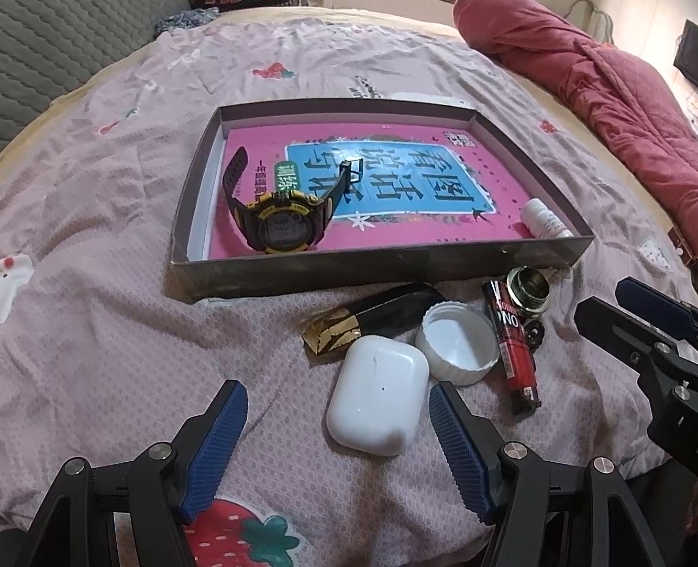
**So is the spot at column 120, row 143 further from the camera than 200 millimetres, would you say?**
Yes.

**the depth at the spot at column 159, row 438? A rough figure will do. Spell it out.**
One hundred twenty-four millimetres.

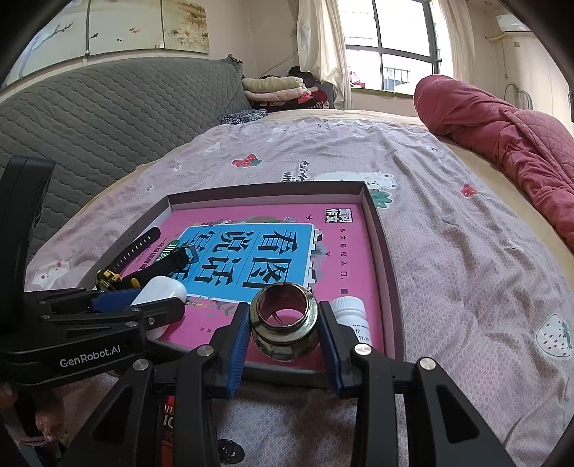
**So is the spot at column 276, row 124 further from the camera than 500 millimetres, would you say?**
Yes.

**the depth at the spot at column 209, row 133? A rough figure will do. Spell it out.**
Seven hundred forty-four millimetres.

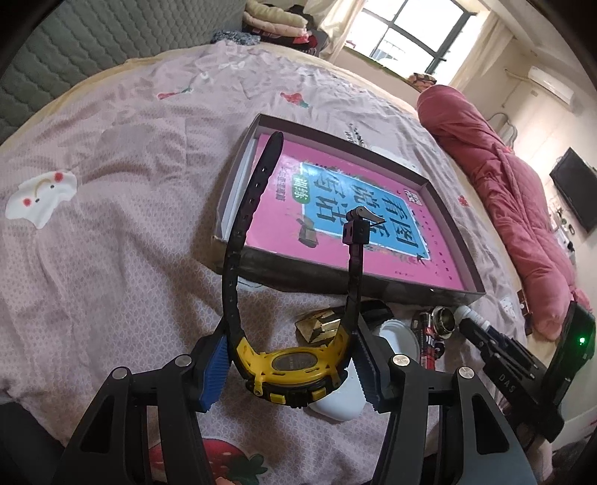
**So is the spot at column 348, row 150 further from the camera than 200 millimetres, would you say?**
Yes.

**the depth at the spot at column 337, row 89? A rough figure will do. Spell it out.**
Five hundred ninety-two millimetres.

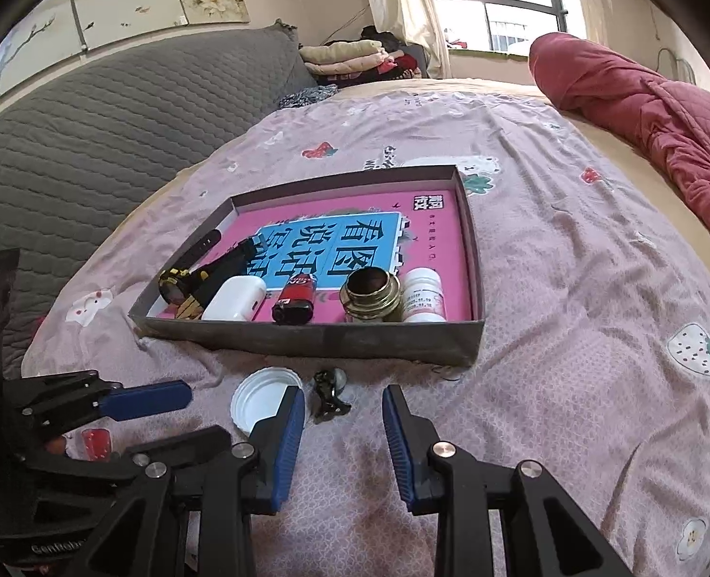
**So is the spot at column 481, row 209 further from the camera than 100 millimetres, would you say?**
Yes.

**the depth at the spot at column 444, row 315? A rough figure will do. Spell it out.**
One hundred fifty-six millimetres.

